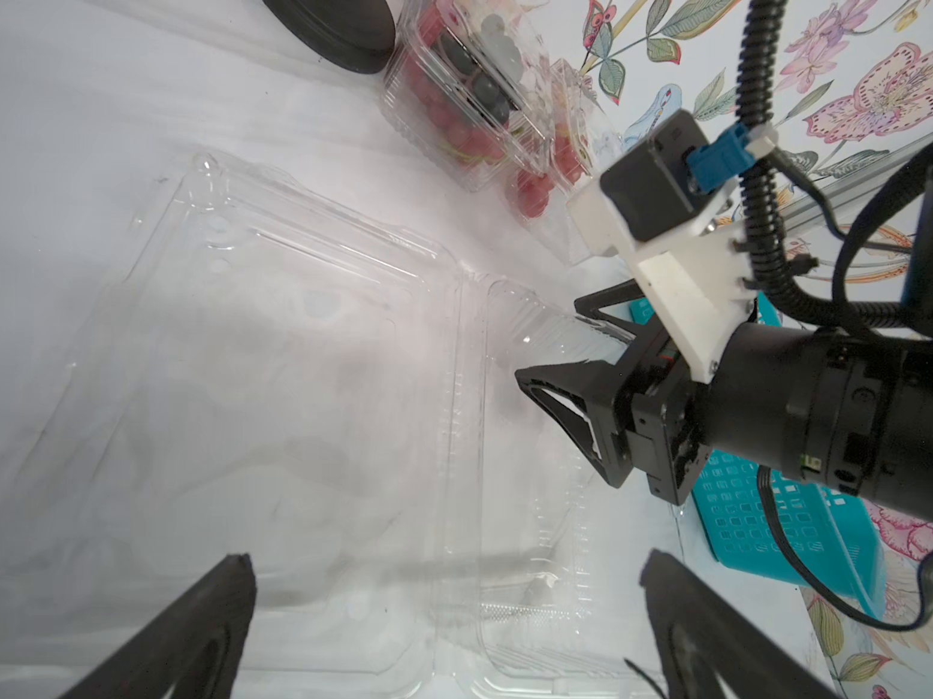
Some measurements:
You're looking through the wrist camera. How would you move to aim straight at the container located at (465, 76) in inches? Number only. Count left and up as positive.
[-0.4, 4.6]
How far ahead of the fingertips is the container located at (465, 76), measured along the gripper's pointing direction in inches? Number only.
9.1
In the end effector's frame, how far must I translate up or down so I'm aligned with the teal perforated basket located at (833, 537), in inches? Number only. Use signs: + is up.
-6.7
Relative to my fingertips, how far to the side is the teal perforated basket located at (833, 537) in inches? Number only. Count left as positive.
-11.5
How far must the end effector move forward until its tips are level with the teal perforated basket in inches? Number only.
5.9
